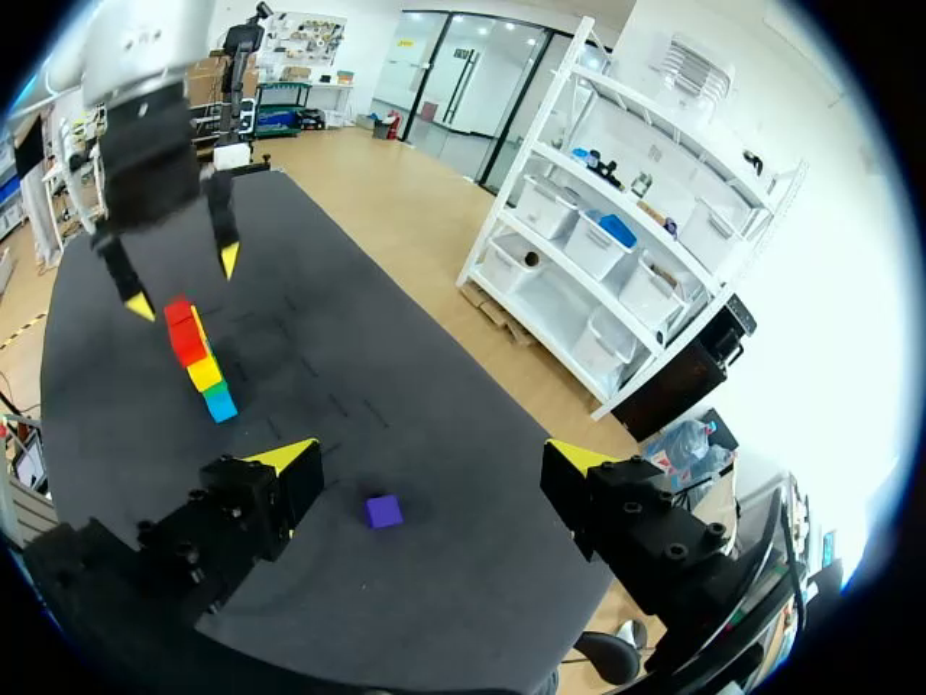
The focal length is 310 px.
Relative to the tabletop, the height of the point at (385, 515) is 1.2 inches.
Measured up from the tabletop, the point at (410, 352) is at 0.0 inches.
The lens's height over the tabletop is 13.4 inches.
